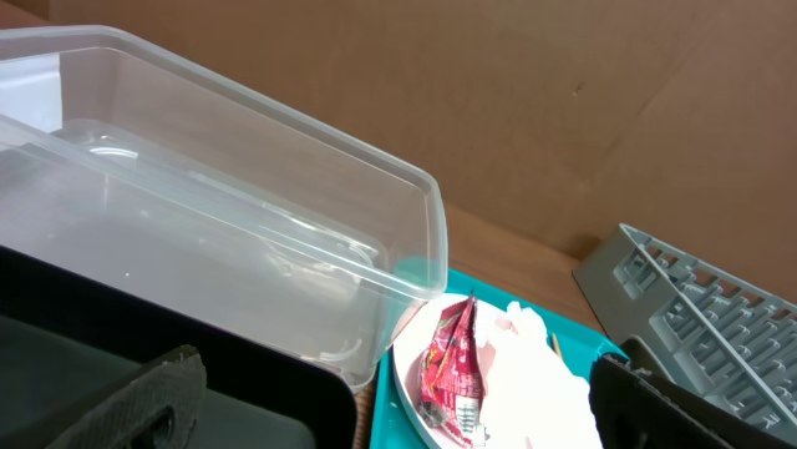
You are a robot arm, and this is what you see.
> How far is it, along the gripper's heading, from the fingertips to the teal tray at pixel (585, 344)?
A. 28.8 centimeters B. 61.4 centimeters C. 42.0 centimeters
A. 28.8 centimeters
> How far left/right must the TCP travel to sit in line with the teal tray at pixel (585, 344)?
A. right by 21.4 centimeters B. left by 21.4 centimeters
A. right by 21.4 centimeters
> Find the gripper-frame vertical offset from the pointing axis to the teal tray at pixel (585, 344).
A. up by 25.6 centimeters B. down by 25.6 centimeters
B. down by 25.6 centimeters
